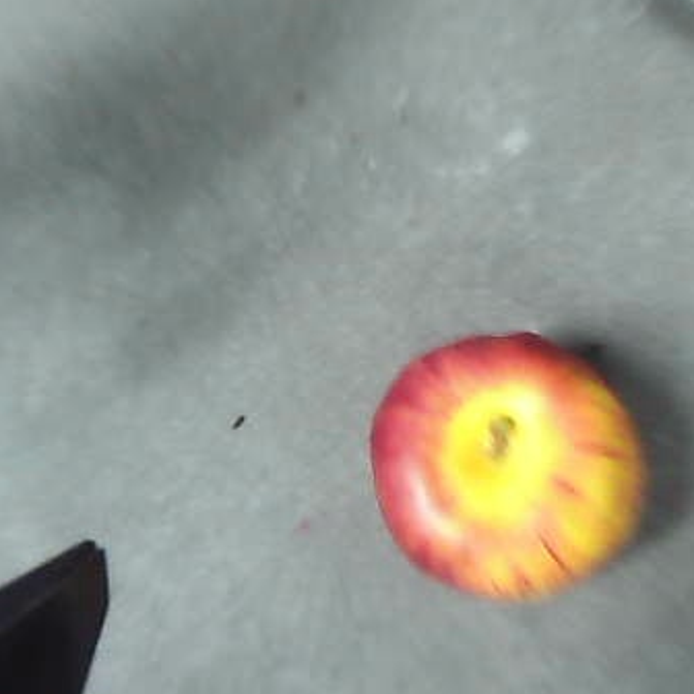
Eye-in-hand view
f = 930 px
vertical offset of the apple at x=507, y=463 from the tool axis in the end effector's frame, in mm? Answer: Down by 41 mm.
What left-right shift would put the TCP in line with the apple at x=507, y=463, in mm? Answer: Right by 20 mm.
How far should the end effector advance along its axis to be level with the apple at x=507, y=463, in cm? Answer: Around 10.4 cm.
